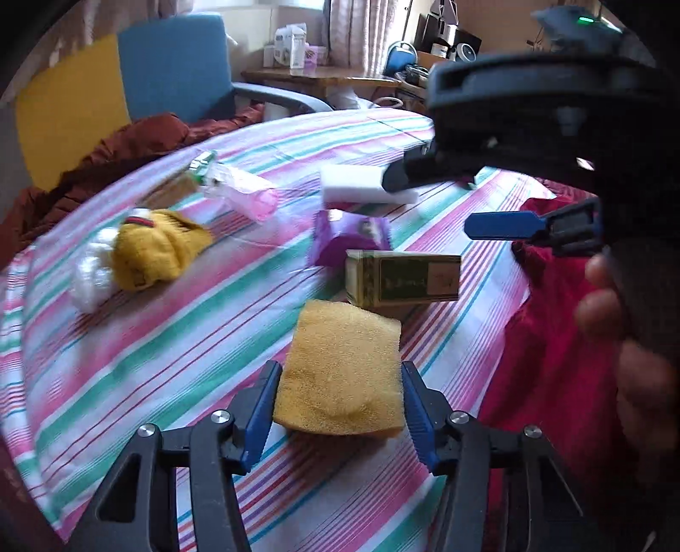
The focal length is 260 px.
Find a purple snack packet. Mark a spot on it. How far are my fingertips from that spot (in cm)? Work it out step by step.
Where the fingertips would meet: pixel (338, 365), depth: about 13.1 cm
Purple snack packet: pixel (338, 230), depth: about 17.4 cm
Forward = object depth - fingertip depth = 17.4 - 13.1 = 4.3 cm
Right of the fingertips: about 0.1 cm
Down from the fingertips: about -8.0 cm
Straight-line distance = sqrt(forward^2 + right^2 + down^2) = sqrt(4.3^2 + 0.1^2 + (-8.0)^2) = 9.1 cm
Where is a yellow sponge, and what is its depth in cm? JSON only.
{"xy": [341, 378], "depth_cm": 11.0}
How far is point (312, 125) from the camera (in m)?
0.375
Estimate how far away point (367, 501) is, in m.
0.103
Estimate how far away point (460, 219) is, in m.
0.257
